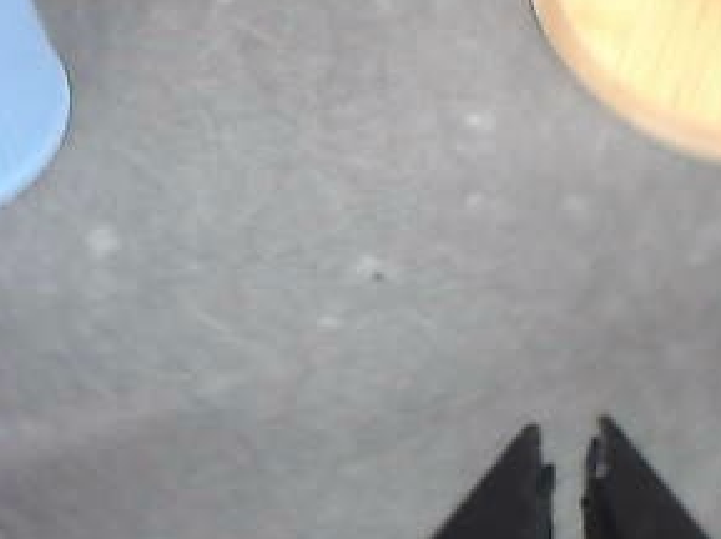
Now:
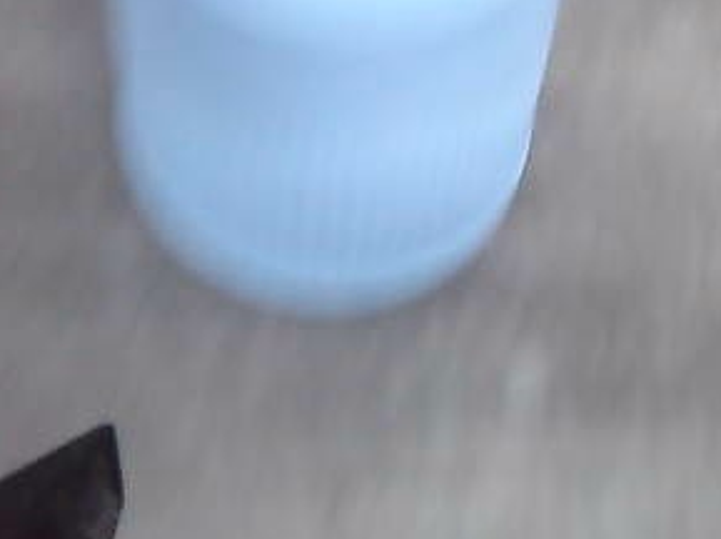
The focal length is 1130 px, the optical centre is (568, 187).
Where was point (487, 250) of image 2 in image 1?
[53, 170]
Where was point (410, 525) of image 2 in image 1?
[30, 344]
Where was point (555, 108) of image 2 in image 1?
[85, 77]
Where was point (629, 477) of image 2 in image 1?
[191, 278]
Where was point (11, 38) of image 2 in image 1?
out of view
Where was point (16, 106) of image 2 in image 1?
out of view
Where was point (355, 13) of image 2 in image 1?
out of view
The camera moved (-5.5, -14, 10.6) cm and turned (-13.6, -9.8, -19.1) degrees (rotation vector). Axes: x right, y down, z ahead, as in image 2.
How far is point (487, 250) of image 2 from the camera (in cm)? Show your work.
Same point in image 1: (53, 170)
Lens distortion: small
Corrected for the turn = (53, 170) rotated by (13.6, 9.8, 19.1) degrees = (328, -228)
Disparity in y = -228 - 250 = -478 px
Pixels from centre = -228 - 187 = -415 px
Depth = (focal length * move down - pixels from centre * move ahead) / disparity = (1130 * (-14) - (-415) * 10.6) / (-478) = (-15820 - (-4399)) / (-478) = -11421 / (-478) = 23.9 cm
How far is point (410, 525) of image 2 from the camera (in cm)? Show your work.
Same point in image 1: (30, 344)
Lens distortion: small
Corrected for the turn = (30, 344) rotated by (13.6, 9.8, 19.1) degrees = (267, -67)
Disparity in y = -67 - 525 = -592 px
Pixels from centre = -67 - 187 = -254 px
Depth = (focal length * move down - pixels from centre * move ahead) / disparity = (1130 * (-14) - (-254) * 10.6) / (-592) = (-15820 - (-2692.4)) / (-592) = -13127.6 / (-592) = 22.2 cm
